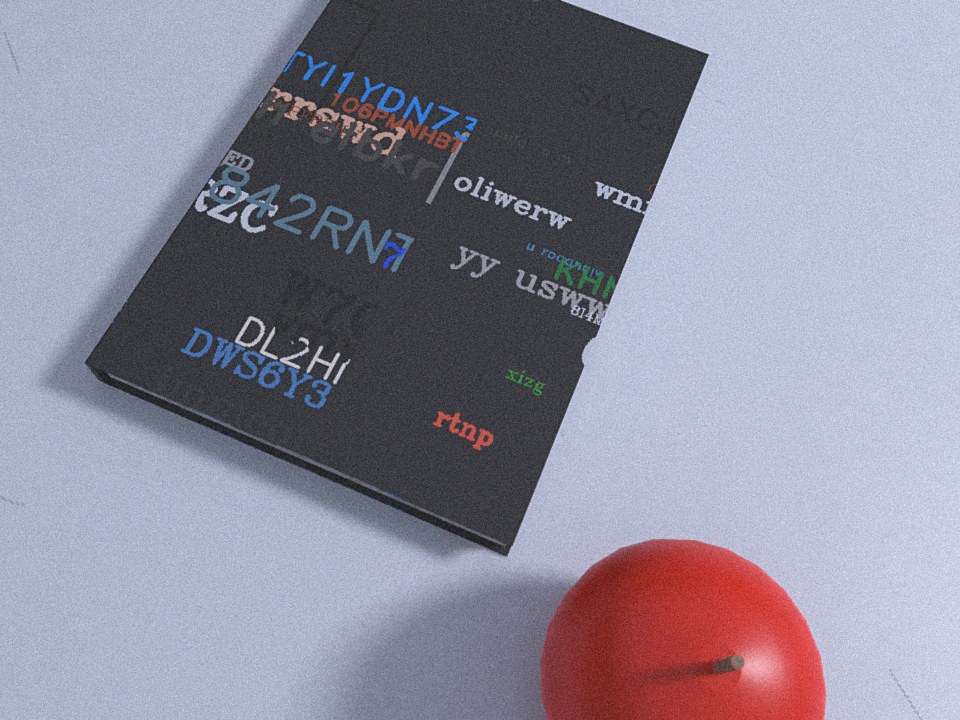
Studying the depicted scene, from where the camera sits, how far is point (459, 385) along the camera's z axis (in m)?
0.231

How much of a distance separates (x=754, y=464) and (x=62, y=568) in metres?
0.183

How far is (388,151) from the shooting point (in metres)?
0.260

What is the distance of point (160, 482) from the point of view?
0.747 feet

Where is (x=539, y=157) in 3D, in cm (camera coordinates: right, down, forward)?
(1.8, -6.1, 26.3)

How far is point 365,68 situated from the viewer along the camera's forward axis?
272mm

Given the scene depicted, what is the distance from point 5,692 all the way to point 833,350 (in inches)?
9.30

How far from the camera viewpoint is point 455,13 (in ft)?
0.932

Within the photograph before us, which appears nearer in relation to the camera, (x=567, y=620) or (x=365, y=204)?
(x=567, y=620)

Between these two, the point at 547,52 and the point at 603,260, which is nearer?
the point at 603,260

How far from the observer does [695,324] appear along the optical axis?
0.849ft

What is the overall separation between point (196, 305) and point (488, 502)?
9.4cm

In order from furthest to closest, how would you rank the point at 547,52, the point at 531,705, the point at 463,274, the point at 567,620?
1. the point at 547,52
2. the point at 463,274
3. the point at 531,705
4. the point at 567,620

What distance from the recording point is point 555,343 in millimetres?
238

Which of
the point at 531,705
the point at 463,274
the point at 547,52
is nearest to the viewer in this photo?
the point at 531,705

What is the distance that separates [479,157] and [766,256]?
0.094 meters

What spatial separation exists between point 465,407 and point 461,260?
0.145 ft

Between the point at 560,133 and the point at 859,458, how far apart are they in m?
0.129

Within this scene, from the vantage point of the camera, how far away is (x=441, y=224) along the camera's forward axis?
0.823 ft

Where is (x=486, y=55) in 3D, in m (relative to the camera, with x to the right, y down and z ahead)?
(0.002, -0.097, 0.278)

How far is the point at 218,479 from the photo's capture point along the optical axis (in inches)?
9.02

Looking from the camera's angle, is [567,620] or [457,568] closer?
[567,620]

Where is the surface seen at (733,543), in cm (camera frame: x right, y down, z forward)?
(6.7, 4.9, 23.3)
